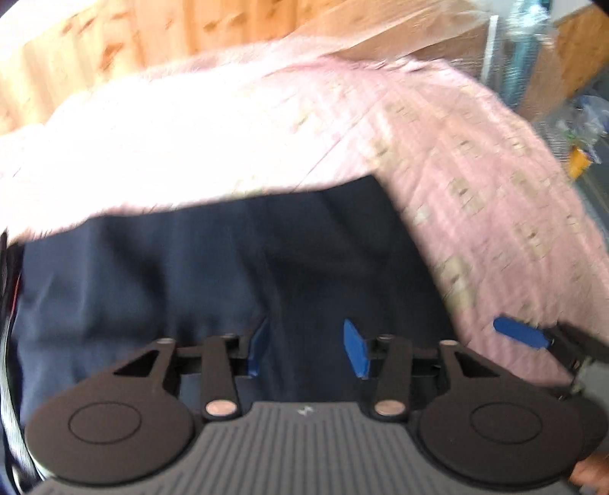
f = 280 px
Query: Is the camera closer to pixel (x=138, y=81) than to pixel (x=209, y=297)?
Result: No
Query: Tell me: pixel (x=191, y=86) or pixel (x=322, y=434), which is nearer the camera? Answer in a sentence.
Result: Pixel (x=322, y=434) is nearer the lens.
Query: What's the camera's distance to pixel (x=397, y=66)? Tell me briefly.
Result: Estimated at 47.1 cm.
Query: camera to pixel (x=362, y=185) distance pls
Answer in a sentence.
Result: I'd say 29.4 cm.
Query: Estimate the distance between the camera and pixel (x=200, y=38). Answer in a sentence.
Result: It's 32.6 cm away.
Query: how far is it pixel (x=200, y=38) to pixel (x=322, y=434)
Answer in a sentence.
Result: They're about 50.4 cm apart.
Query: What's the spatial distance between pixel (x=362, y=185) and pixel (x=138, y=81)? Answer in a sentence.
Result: I get 38.4 cm.
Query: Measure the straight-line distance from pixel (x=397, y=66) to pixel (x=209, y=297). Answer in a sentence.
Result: It's about 56.6 cm.
